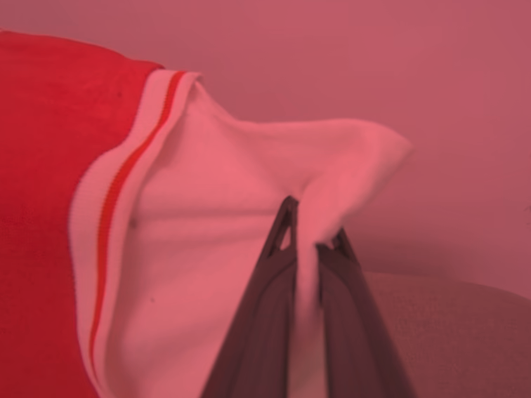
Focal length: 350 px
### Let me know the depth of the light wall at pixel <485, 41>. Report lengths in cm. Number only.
34.2

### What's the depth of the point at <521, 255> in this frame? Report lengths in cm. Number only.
56.5

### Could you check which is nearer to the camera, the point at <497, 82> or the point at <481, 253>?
point at <497, 82>

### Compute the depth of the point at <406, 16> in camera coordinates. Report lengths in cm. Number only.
33.8

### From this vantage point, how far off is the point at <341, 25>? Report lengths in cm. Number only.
35.4

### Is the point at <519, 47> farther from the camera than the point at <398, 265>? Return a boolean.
false

